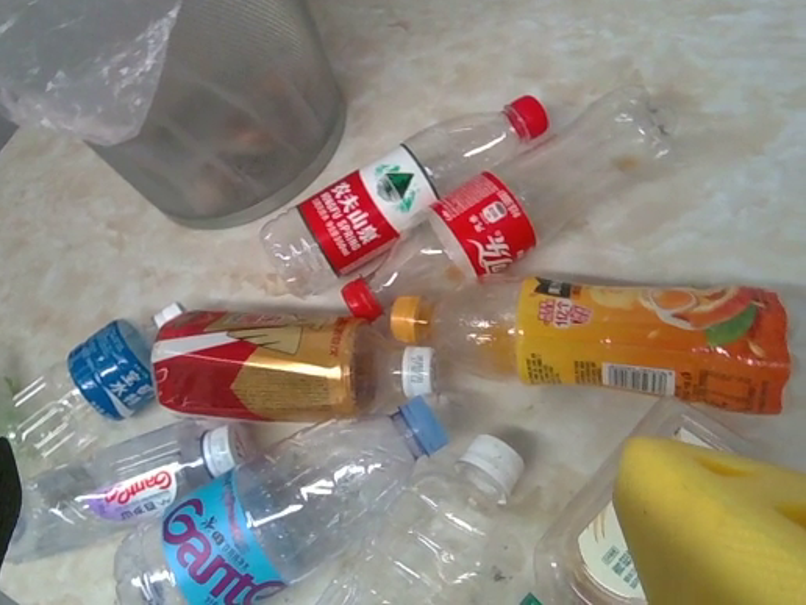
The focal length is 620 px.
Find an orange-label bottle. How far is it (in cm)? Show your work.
Pixel: (709, 346)
Edges: (650, 392), (657, 288)
Apparent span = sqrt((657 - 650)**2 + (392 - 288)**2) = 104 px
Real span ~ 5.4 cm
Depth = focal length * real span / apparent span = 620 * 5.4 / 104 = 32.2 cm
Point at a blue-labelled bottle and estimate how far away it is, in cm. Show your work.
Pixel: (252, 533)
Edges: (250, 461), (312, 569)
Apparent span = sqrt((312 - 250)**2 + (569 - 461)**2) = 125 px
Real span ~ 6.7 cm
Depth = focal length * real span / apparent span = 620 * 6.7 / 125 = 33.2 cm
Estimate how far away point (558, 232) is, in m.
0.425
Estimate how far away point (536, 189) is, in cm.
39.5
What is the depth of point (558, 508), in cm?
33.0
